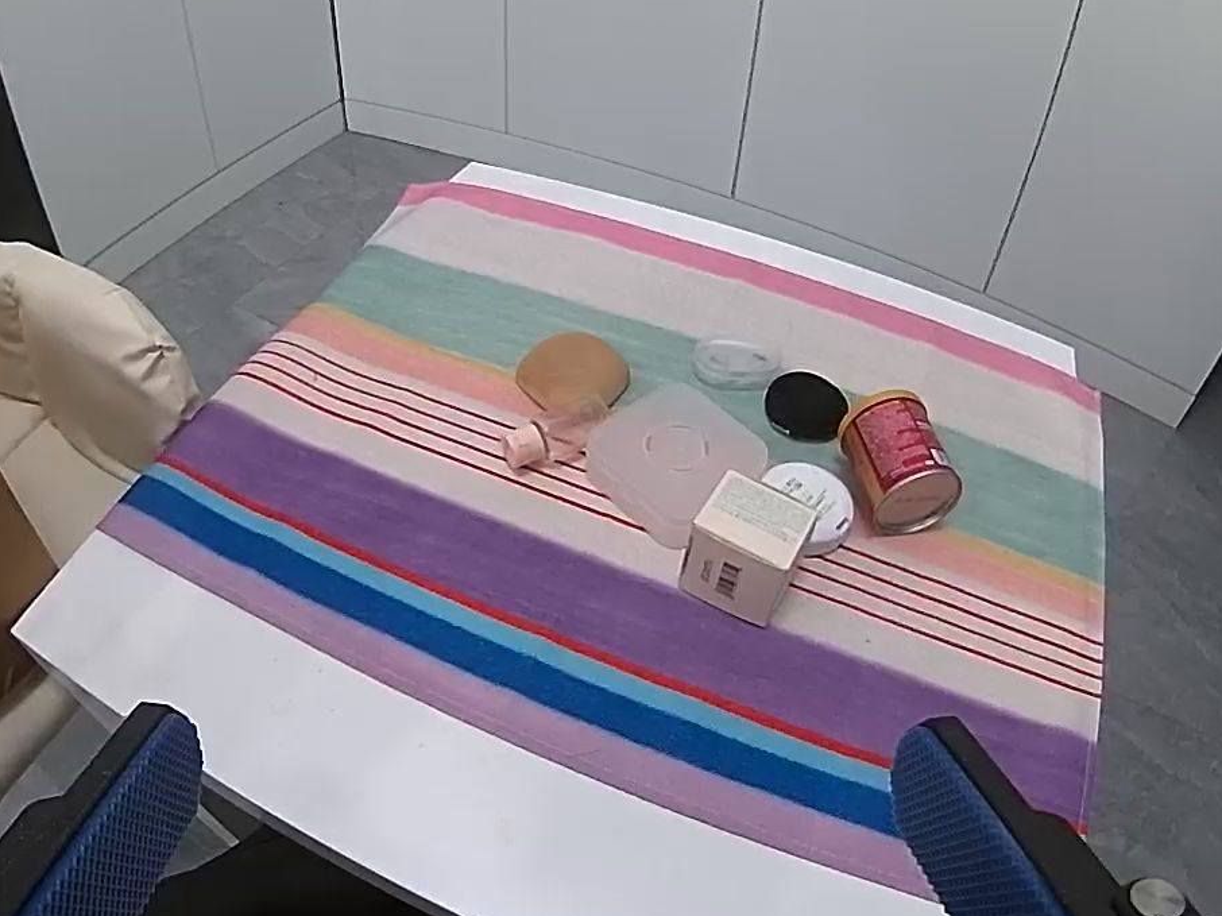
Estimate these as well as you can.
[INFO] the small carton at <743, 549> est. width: 5.2 cm
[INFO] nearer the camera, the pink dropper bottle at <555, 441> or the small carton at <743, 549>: the small carton
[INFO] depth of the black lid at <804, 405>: 50.1 cm
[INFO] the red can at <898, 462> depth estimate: 41.8 cm
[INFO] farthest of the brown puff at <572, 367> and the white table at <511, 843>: the brown puff
